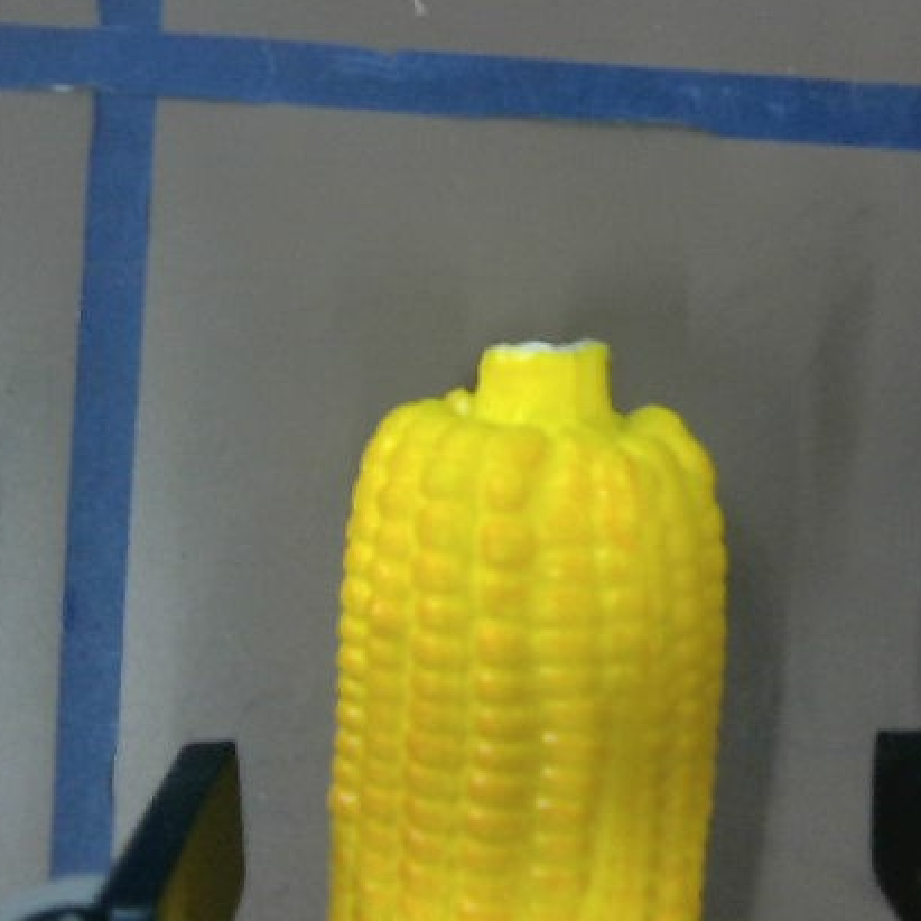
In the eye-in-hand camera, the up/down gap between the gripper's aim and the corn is 1.3 in up.
